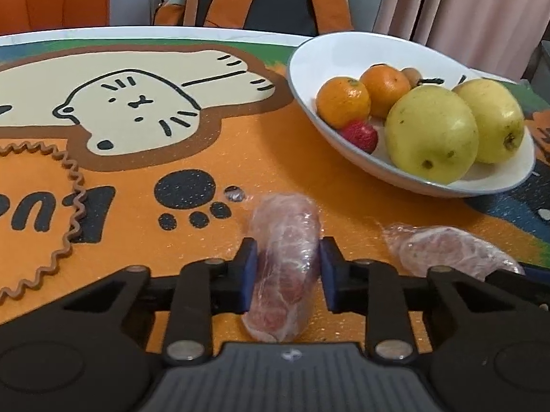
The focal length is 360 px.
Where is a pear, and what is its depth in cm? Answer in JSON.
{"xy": [497, 111], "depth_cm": 21.6}
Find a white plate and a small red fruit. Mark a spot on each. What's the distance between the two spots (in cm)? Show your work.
White plate: at (324, 57), depth ≈ 29.1 cm
Small red fruit: at (358, 133), depth ≈ 22.9 cm
Offset across the image ≈ 7.1 cm
Depth offset = 29.1 − 22.9 = 6.2 cm
Total distance = √(offset across the image² + depth offset²) = √(7.1² + 6.2²) = 9.4 cm
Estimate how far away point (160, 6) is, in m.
0.579
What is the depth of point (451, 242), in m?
0.175
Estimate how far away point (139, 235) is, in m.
0.178
